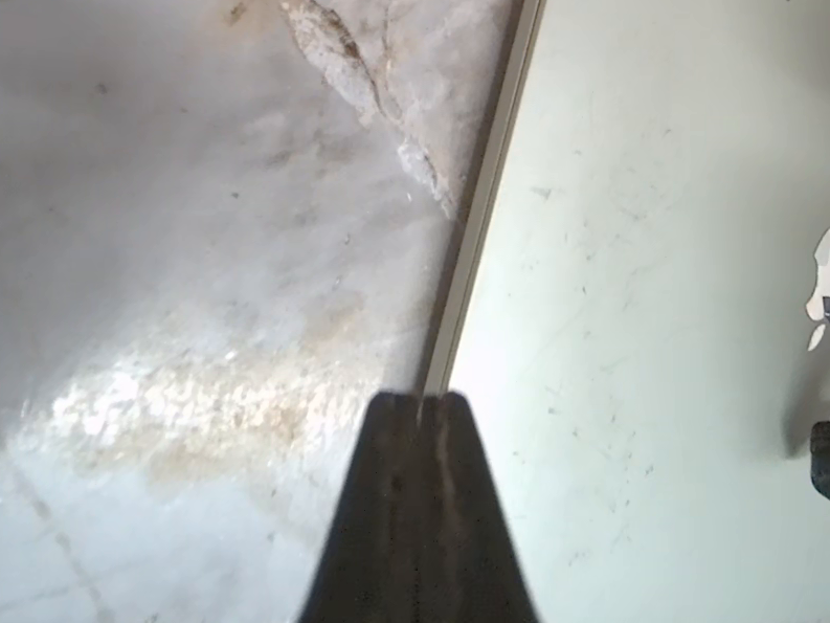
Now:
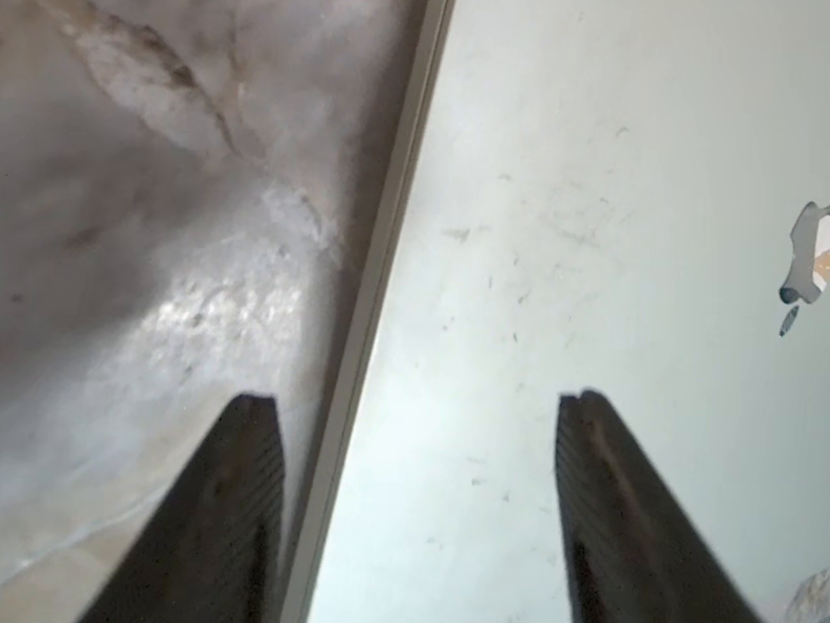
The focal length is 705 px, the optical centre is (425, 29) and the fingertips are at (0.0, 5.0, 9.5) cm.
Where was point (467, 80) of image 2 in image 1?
[550, 71]
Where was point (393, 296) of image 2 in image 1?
[490, 242]
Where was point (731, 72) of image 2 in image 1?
[756, 103]
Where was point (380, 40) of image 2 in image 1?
[484, 42]
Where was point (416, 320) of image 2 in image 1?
[509, 257]
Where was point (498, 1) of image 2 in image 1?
[574, 13]
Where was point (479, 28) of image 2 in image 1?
[560, 33]
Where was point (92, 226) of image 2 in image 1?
[286, 151]
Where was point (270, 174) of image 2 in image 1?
[404, 133]
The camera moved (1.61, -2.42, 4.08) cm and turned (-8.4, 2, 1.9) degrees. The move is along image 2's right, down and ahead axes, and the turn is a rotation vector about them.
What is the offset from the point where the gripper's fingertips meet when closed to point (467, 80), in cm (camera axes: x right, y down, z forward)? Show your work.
Match in image 1: (550, 71)
Lens distortion: small
Without the rotation = (550, 71) rotated by (8.4, -2, -1.9) degrees = (525, -36)
Shift in y = -36 - 80 = -116 px
Pixels from centre = -36 - 29 = -65 px
Depth = (focal length · move down - pixels from centre · move ahead) / shift = (705 · (-2.42) - (-65) · 4.08) / (-116) = (-1706.1 - (-265.2)) / (-116) = -1440.9 / (-116) = 12.4 cm
Right of the camera = (x - centre x) · depth / focal length = (467 - 425) · 12.4 / 705 = 0.7 cm
Down from the camera = (y - centre y) · depth / focal length = (80 - 29) · 12.4 / 705 = 0.9 cm
From the fingertips = (right, down, depth) - fingertips = (0.7, 0.9, 12.4) - (0.0, 5.0, 9.5) = (0.7, -4.1, 2.9) cm
Between the fingers? no
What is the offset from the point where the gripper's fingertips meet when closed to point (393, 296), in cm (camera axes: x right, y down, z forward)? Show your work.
Match in image 1: (490, 242)
Lens distortion: small
Without the rotation = (490, 242) rotated by (8.4, -2, -1.9) degrees = (469, 131)
Shift in y = 131 - 296 = -165 px
Pixels from centre = 131 - 29 = 102 px
Depth = (focal length · move down - pixels from centre · move ahead) / shift = (705 · (-2.42) - 102 · 4.08) / (-165) = (-1706.1 - 416.16) / (-165) = -2122.26 / (-165) = 12.9 cm
Right of the camera ≈ -0.6 cm
Down from the camera ≈ 4.6 cm
From the fingertips = (right, down, depth) - fingertips = (-0.6, 4.6, 12.9) - (0.0, 5.0, 9.5) = (-0.6, -0.4, 3.4) cm
Between the fingers? no
